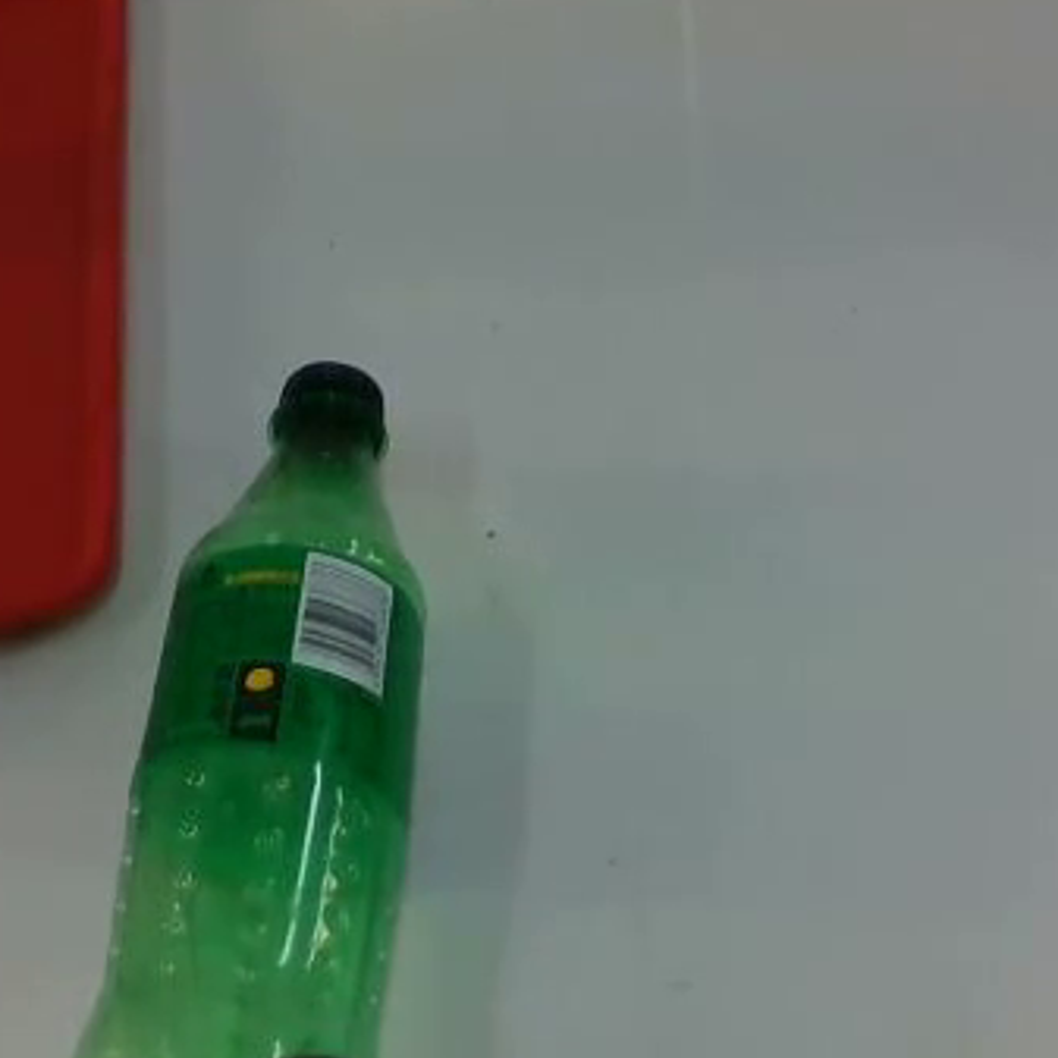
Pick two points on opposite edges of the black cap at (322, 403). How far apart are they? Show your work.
Actual size ≈ 2.7 cm
Edges: (280, 398), (380, 411)
Size in the image = √((380 - 280)² + (411 - 398)²) = 101 px
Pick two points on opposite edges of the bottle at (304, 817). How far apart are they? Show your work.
Actual size ≈ 6.0 cm
Edges: (134, 801), (406, 828)
Size in the image = √((406 - 134)² + (828 - 801)²) = 273 px
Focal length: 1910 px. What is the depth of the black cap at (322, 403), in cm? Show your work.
Depth = focal length × actual size / size in the image = 1910 × 2.7 / 101 = 51.1 cm
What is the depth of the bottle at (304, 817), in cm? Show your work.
Depth = focal length × actual size / size in the image = 1910 × 6.0 / 273 = 42.0 cm
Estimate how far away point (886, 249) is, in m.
0.609
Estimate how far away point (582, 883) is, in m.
0.458
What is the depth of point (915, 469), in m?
0.547
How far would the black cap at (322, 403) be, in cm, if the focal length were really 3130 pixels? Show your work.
Depth = focal length × actual size / size in the image = 3130 × 2.7 / 101 = 83.7 cm
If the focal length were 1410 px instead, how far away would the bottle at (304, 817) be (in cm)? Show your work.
Depth = focal length × actual size / size in the image = 1410 × 6.0 / 273 = 31.0 cm
